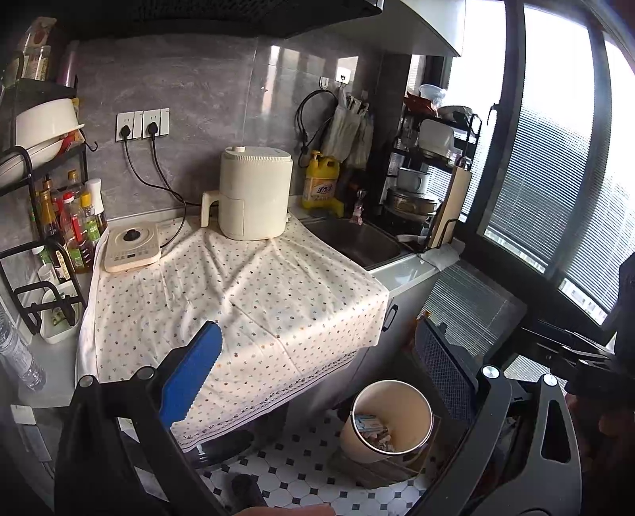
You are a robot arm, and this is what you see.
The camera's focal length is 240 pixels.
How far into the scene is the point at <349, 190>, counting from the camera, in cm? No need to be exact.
108 centimetres

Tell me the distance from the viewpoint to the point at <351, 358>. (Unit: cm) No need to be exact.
71 centimetres

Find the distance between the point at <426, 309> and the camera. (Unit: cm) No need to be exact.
113 centimetres

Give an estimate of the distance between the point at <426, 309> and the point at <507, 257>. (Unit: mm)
499 millimetres

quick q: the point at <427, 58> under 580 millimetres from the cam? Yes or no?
no

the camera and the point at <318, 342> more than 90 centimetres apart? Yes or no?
no

